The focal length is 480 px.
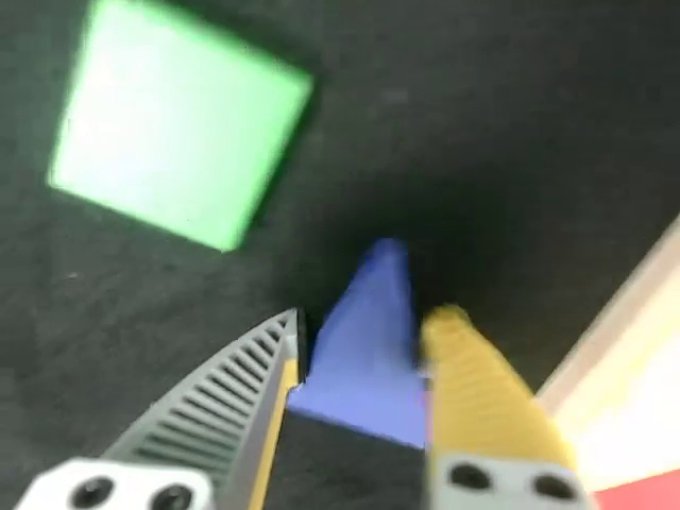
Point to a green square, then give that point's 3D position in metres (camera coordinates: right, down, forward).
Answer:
(175, 121), at (-0.025, -0.021, 0.078)

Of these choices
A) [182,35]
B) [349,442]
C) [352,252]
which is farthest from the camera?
[349,442]

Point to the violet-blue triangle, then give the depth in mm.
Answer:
(368,351), 109 mm

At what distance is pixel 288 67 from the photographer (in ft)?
0.265

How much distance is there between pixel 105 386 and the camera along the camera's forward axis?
0.118m

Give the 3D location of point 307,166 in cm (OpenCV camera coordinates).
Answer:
(-0.4, -1.5, 9.0)

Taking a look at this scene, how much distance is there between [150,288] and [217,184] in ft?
0.112

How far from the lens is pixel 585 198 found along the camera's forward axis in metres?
0.093

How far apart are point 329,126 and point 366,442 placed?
3.31 inches

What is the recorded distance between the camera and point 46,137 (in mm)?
88

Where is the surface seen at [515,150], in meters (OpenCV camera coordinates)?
(0.034, -0.018, 0.089)

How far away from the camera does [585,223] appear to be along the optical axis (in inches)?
3.77

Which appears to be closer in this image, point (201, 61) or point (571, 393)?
point (201, 61)

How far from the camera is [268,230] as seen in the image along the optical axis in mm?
97

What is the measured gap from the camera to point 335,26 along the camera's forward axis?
79 millimetres

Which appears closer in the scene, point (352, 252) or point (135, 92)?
point (135, 92)

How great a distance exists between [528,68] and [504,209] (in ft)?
0.086

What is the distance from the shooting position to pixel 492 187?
92mm

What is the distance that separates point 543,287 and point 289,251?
0.178 ft
